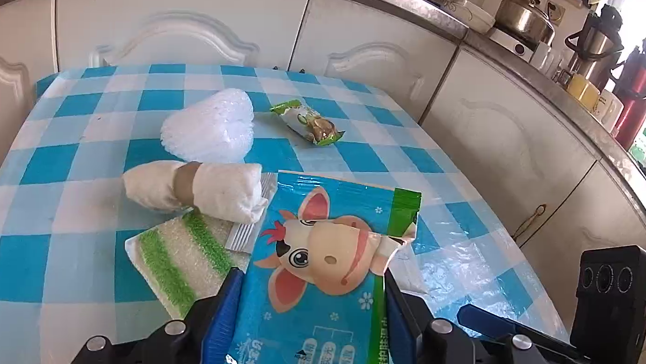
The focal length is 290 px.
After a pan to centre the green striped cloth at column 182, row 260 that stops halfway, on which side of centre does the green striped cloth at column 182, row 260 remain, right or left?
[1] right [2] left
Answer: [2]
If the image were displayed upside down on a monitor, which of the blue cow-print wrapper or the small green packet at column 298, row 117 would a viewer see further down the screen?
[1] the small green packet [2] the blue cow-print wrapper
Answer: [1]
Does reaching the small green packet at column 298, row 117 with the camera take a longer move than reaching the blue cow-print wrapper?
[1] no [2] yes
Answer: [2]
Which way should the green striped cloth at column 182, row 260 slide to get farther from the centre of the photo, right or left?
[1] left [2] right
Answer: [1]
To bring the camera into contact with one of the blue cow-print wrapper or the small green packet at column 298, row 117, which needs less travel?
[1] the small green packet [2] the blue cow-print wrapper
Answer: [2]
